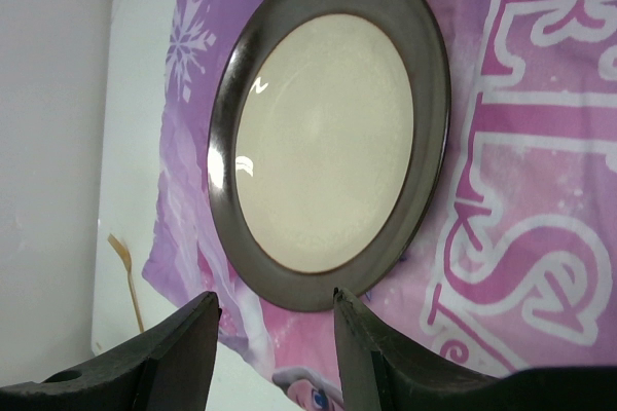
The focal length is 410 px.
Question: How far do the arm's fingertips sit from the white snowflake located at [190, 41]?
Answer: 0.367 meters, roughly.

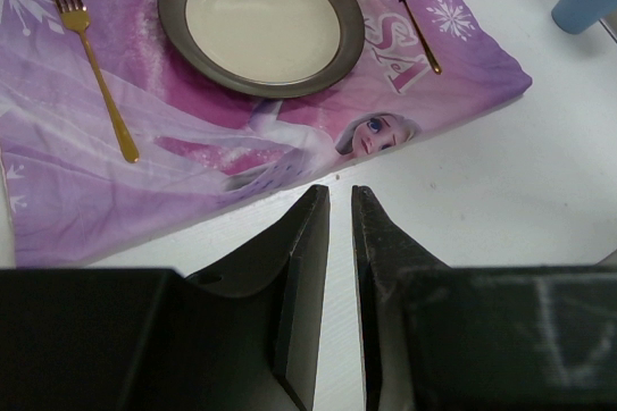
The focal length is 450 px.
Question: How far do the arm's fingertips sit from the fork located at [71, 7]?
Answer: 0.420 meters, roughly.

